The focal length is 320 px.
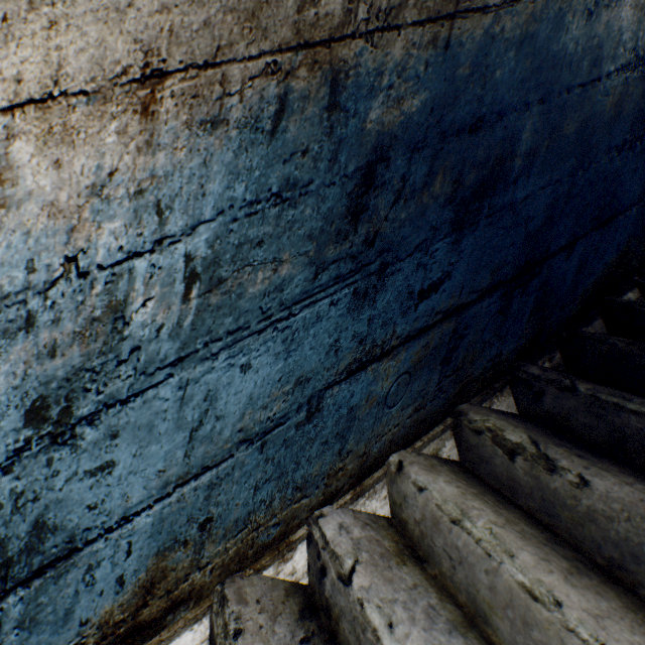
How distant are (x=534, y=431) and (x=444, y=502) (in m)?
0.41

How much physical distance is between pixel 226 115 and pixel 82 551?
1.01 m

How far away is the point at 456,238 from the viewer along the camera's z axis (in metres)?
1.01

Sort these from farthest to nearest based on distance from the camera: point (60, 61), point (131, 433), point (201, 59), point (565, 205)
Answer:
point (565, 205)
point (131, 433)
point (201, 59)
point (60, 61)

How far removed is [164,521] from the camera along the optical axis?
79 cm

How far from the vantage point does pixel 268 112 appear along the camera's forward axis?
703 mm

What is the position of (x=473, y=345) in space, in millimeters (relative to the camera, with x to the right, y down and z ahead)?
(539, 81, 1153)

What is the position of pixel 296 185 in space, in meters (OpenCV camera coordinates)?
(-0.06, -0.32, 0.76)

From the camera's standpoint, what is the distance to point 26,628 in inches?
27.9

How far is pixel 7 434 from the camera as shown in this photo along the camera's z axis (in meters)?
0.62

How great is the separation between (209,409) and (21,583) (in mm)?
508

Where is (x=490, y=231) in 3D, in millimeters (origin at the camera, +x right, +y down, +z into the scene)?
(558, -303, 1072)

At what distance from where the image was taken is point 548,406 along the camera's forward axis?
1.13m

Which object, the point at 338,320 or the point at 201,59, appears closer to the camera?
the point at 201,59

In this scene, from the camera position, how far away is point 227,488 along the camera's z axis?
2.78ft

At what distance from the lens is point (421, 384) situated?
3.55 ft

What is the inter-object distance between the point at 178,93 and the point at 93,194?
0.84 feet

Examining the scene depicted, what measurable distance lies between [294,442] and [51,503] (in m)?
0.54

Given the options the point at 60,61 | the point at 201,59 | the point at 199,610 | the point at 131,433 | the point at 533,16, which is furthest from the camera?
the point at 533,16

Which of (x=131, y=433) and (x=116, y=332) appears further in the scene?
(x=131, y=433)

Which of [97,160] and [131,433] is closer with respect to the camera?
[97,160]

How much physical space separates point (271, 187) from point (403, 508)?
38.6 inches

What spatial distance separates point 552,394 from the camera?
112 centimetres
